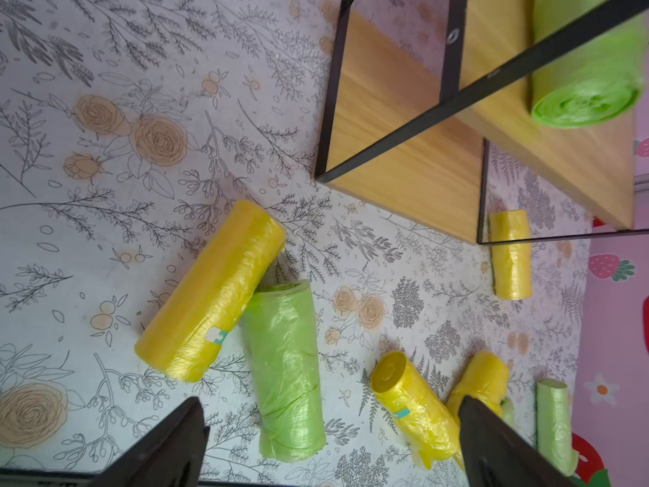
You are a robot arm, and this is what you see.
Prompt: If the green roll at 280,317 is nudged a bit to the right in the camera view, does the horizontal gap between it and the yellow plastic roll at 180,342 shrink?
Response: No

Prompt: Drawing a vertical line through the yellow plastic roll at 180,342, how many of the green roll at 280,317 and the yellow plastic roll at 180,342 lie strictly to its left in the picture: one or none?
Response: None

